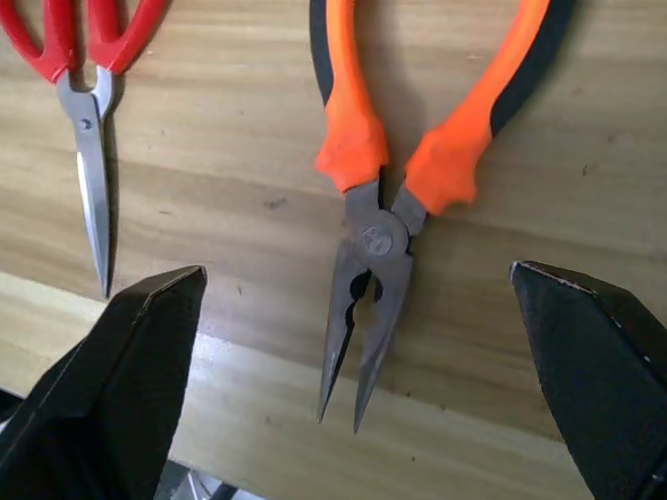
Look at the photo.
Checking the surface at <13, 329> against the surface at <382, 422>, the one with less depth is the surface at <382, 422>.
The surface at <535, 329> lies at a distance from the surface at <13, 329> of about 21.6 centimetres.
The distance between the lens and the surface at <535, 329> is 9.3 centimetres.
